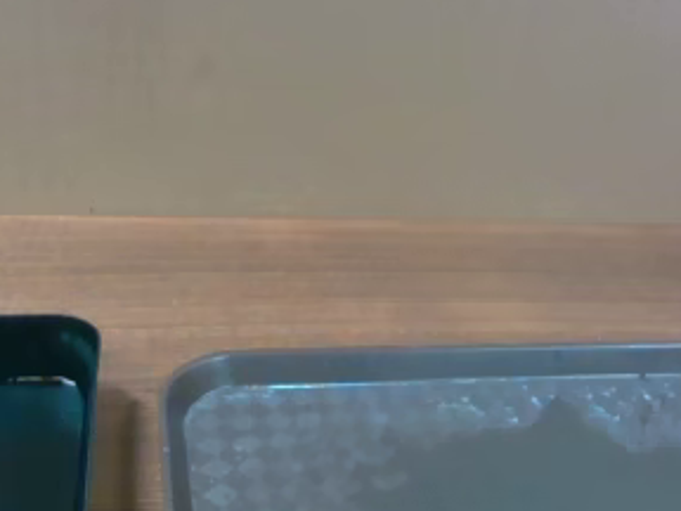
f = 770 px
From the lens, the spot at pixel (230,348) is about 17.8 inches away.
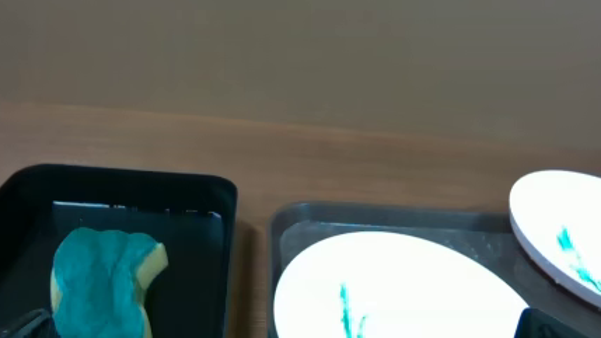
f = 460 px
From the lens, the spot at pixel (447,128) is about 25.4 inches away.
